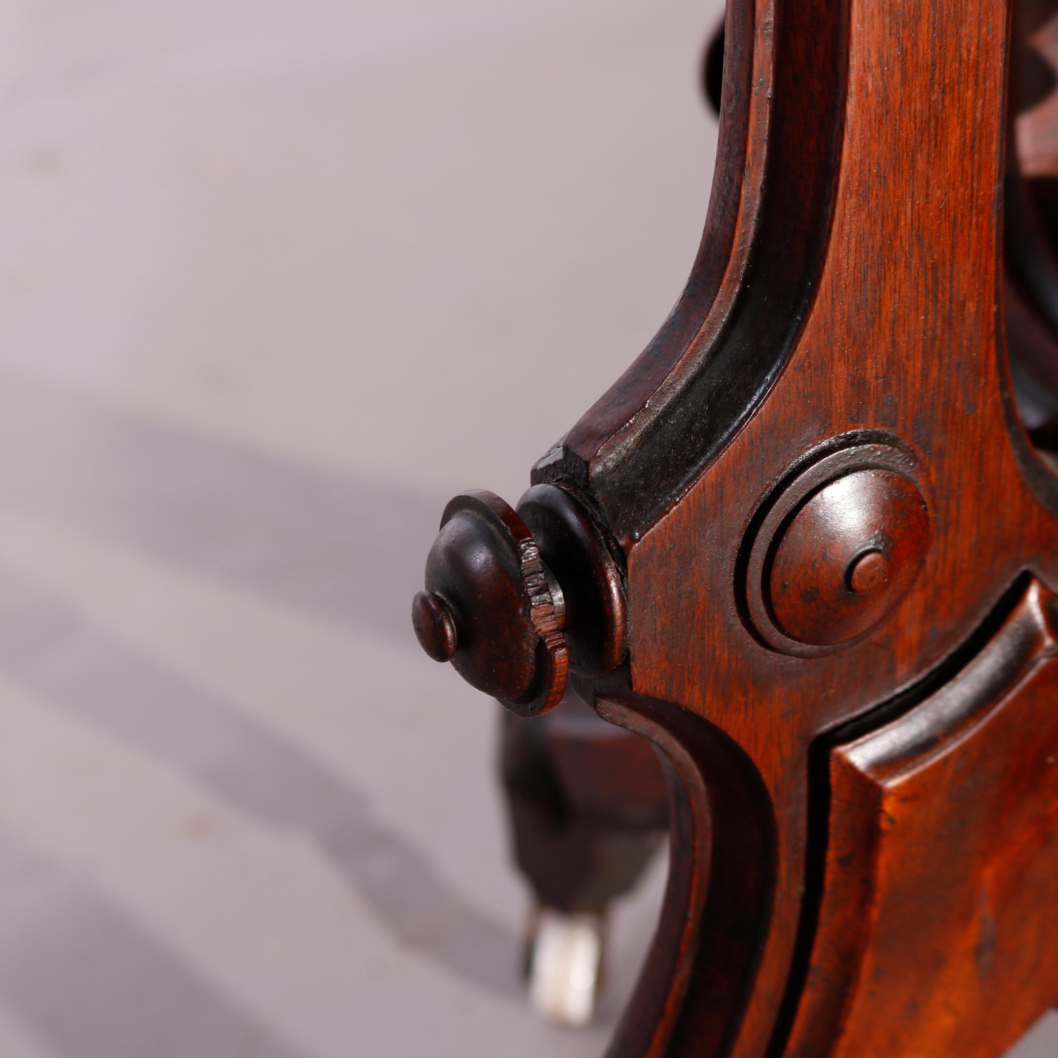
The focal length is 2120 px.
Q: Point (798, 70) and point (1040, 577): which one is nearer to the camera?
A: Point (798, 70).
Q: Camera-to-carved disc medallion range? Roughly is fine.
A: ~41 centimetres.
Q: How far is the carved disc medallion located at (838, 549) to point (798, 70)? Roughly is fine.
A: ~9 centimetres.
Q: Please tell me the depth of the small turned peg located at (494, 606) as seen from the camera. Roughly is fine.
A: ~40 centimetres.
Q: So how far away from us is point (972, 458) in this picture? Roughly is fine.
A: ~43 centimetres.
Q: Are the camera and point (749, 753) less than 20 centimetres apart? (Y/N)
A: N.
